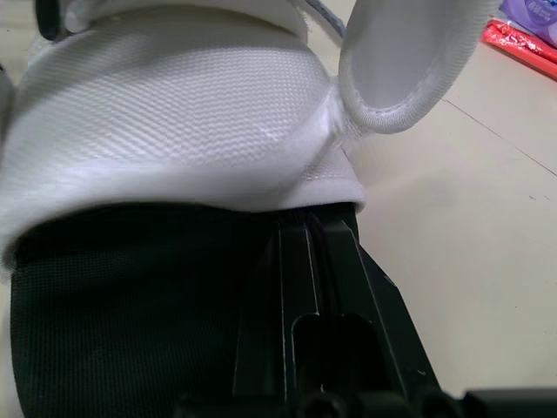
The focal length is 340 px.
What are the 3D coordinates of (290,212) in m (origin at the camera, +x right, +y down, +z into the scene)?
(0.003, 0.001, 0.082)

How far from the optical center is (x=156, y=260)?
0.259 feet

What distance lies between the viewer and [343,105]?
3.33 inches

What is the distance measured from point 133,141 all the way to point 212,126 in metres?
0.016

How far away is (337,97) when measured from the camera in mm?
86

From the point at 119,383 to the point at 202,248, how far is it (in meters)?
0.033

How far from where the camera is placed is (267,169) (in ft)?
0.238

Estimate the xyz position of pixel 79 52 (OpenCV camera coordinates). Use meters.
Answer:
(-0.048, -0.037, 0.079)

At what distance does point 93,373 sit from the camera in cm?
6.9

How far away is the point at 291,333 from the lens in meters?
0.056

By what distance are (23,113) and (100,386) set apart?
0.206 feet

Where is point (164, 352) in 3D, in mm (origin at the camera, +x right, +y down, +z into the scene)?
(-26, 32, 75)

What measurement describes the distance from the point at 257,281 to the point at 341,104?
0.049m

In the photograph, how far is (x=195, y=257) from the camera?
0.079m

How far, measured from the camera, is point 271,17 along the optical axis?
9.5 cm

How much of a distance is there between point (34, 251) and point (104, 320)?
0.072ft

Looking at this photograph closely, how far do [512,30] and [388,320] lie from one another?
42.4cm

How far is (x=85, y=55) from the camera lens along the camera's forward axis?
79 millimetres
